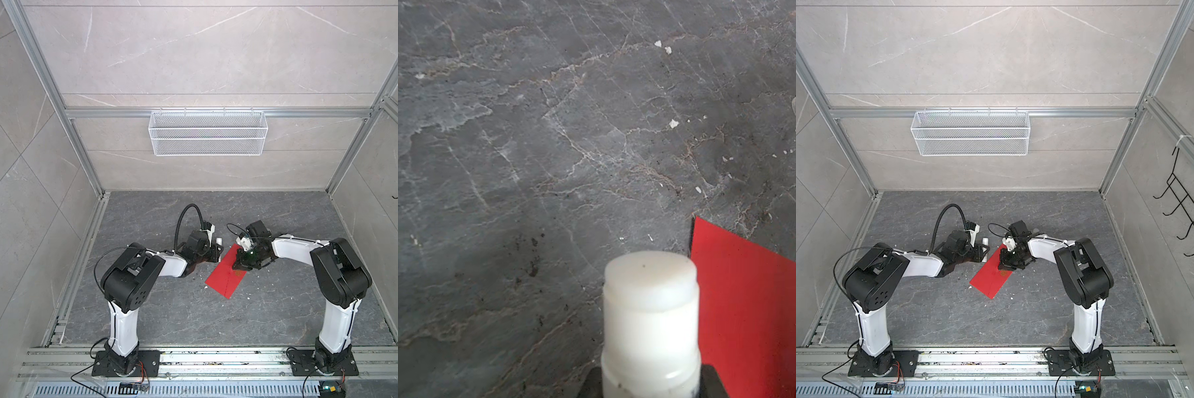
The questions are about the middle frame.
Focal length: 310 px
(1) Based on this photo, what's the distance between point (539, 267) and the white glue stick seen at (649, 313)? A rough figure will do.
Solution: About 7 cm
(2) How far into the scene is the white glue stick seen at (649, 313), counting from the camera? A rough figure will do.
Solution: About 6 cm
(3) Give me the range from the camera to point (399, 290). A rough figure will do.
Solution: About 11 cm
(4) Point (433, 119) from point (399, 290), distance? A rough figure will do.
Solution: About 6 cm
(5) Find the depth of point (699, 164). A rough figure will do.
Solution: About 17 cm
(6) Report the depth value at point (515, 34). A rough figure will do.
Solution: About 16 cm
